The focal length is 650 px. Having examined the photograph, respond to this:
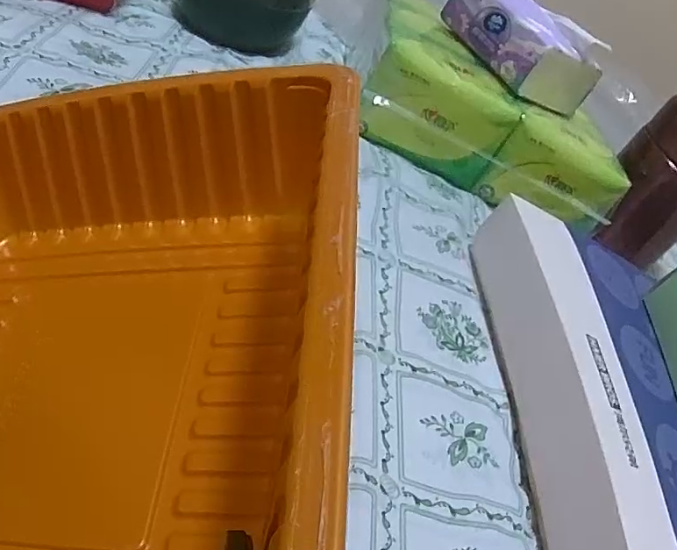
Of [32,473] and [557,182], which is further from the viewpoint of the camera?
[557,182]

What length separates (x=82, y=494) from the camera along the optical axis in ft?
0.619

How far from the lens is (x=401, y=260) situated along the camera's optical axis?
0.438m

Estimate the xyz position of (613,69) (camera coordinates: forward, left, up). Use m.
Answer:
(1.412, -0.651, 0.504)

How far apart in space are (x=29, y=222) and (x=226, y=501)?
0.191 meters

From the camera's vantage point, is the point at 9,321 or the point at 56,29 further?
the point at 56,29

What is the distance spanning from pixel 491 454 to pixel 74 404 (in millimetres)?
237

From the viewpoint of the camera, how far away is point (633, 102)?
1232 mm

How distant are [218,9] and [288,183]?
342 millimetres

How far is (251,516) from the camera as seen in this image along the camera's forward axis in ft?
0.554

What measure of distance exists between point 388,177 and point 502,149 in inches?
4.77

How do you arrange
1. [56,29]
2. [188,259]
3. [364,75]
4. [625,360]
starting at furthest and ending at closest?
[364,75]
[56,29]
[625,360]
[188,259]

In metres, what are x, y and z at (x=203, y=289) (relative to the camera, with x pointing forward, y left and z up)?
(0.260, 0.054, -0.005)

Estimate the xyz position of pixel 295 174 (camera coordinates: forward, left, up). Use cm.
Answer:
(28.2, 1.8, 4.4)

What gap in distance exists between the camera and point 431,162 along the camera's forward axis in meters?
0.562

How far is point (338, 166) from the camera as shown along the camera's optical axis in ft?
0.619

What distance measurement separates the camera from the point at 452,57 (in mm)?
553

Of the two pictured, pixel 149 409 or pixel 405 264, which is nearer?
pixel 149 409

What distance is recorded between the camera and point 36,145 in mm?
279

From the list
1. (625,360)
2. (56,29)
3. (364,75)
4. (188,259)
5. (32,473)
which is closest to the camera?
(32,473)

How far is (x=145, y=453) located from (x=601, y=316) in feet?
1.088

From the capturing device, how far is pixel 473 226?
1.754 ft

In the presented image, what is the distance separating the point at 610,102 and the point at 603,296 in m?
0.849
